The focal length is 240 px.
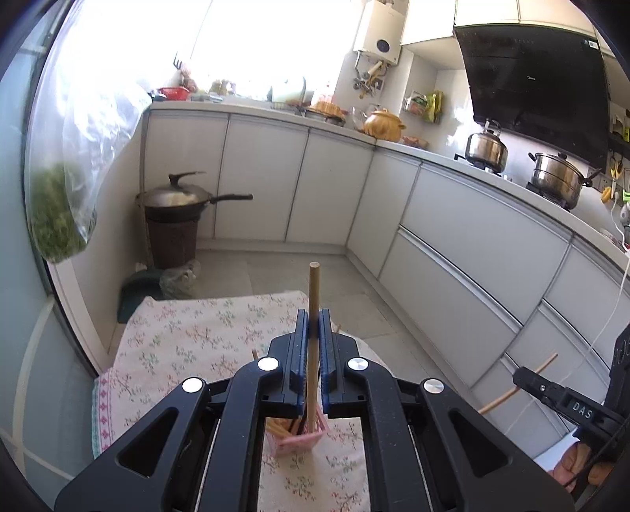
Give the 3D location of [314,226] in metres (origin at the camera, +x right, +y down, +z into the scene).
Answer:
(-0.002, -0.177, 1.405)

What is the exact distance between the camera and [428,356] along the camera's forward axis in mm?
926

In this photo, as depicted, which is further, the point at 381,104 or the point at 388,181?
the point at 381,104

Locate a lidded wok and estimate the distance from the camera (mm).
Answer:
(176, 196), 798 mm

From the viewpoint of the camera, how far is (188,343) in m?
0.437

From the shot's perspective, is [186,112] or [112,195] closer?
[112,195]

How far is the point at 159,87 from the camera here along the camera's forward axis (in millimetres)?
789

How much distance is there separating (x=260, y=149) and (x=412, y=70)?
1269 millimetres

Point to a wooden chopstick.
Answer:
(314, 291)

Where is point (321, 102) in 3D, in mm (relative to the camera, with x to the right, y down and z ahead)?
(43, -952, 1274)

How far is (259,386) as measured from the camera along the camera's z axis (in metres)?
0.069

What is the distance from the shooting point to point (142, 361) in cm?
35.7

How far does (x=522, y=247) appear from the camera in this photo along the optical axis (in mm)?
543

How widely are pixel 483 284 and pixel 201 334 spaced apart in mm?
855

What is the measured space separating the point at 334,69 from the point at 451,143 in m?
1.003

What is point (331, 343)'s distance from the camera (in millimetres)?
93

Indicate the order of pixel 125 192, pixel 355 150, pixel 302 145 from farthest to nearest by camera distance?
pixel 355 150 > pixel 302 145 > pixel 125 192

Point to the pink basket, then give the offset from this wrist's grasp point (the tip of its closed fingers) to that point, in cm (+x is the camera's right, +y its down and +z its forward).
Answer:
[299,437], offset (-1.9, 20.1, 12.2)

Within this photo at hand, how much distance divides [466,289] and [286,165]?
0.987m

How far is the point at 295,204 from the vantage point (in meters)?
1.287
